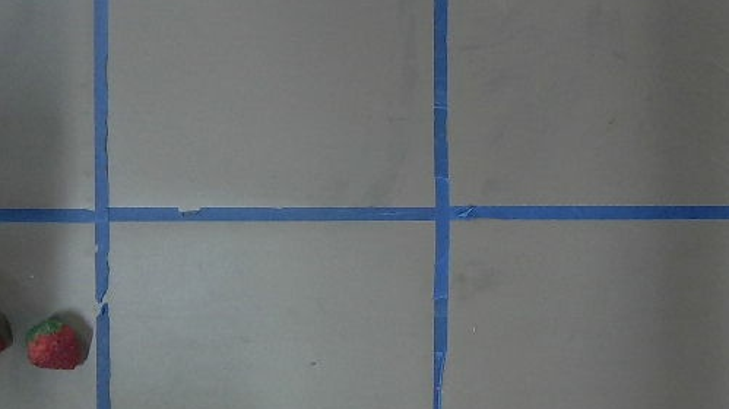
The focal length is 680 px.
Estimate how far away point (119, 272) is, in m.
0.489
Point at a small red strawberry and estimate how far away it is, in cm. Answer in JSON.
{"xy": [54, 345], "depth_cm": 46.4}
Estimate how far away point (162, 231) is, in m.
0.489
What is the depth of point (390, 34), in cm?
48.9
